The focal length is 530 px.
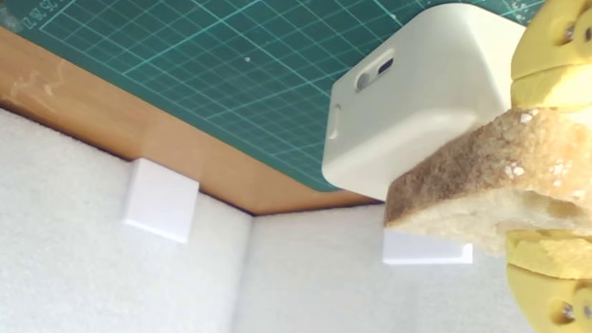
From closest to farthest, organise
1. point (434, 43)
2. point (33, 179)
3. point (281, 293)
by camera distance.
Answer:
1. point (434, 43)
2. point (33, 179)
3. point (281, 293)

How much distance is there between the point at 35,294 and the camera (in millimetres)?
411

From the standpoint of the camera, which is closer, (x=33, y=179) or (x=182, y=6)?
(x=182, y=6)

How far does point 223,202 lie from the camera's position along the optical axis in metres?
0.586

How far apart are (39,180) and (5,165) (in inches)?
1.20

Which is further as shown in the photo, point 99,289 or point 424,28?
point 99,289

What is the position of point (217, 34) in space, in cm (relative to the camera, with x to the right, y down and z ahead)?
(-4.3, -7.4, 29.4)

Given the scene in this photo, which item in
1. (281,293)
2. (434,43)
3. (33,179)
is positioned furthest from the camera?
(281,293)

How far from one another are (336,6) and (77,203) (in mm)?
305

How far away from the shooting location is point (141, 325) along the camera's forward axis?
479 mm

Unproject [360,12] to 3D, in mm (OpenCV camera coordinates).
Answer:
(31, -74, 264)

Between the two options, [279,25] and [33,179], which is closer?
[279,25]

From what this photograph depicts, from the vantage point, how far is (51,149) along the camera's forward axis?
441 millimetres

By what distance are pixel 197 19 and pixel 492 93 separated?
0.492 ft

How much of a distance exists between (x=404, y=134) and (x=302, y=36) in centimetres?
8.1

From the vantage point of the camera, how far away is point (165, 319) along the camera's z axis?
500mm

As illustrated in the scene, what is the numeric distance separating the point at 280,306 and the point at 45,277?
0.767 feet

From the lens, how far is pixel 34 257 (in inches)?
16.35

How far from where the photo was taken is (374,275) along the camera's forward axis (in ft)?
1.591

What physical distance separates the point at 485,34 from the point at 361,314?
300 mm

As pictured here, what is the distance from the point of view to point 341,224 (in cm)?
53.0

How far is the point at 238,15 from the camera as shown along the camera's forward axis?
0.904ft

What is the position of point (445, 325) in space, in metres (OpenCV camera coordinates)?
(0.114, 0.123, 0.428)
